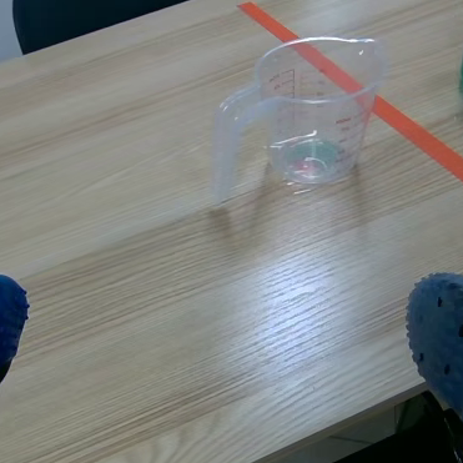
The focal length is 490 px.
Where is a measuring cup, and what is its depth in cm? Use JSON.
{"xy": [315, 117], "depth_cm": 34.2}
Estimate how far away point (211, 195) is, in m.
0.415
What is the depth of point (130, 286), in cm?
36.7
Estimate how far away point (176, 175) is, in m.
0.438
